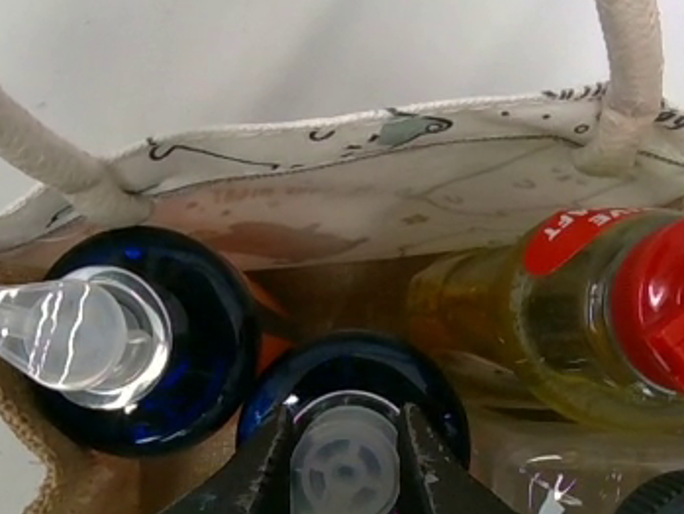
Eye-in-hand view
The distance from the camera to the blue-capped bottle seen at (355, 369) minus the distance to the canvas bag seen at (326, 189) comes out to -3.3 cm.
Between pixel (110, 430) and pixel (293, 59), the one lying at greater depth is pixel (293, 59).
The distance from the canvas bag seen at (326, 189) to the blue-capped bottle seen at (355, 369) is 5.5 cm.
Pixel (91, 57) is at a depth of 33.1 cm.
